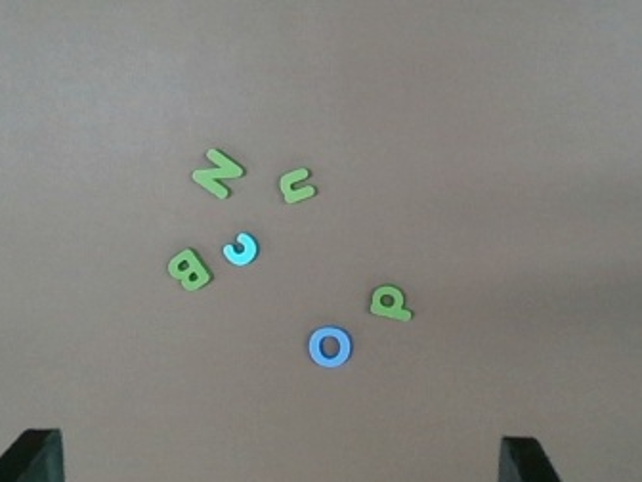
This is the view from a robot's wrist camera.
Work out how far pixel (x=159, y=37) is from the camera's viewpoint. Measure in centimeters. Roughly 57.0 centimeters.
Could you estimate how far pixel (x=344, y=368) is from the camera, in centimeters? 60.3 centimeters.
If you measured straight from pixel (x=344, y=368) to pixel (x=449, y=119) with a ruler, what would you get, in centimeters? It comes to 21.4 centimeters.
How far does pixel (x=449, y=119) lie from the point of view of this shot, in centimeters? Maybe 57.0 centimeters.
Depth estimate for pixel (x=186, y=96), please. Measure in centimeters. Around 57.7 centimeters.
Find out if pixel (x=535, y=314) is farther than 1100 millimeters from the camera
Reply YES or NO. NO.
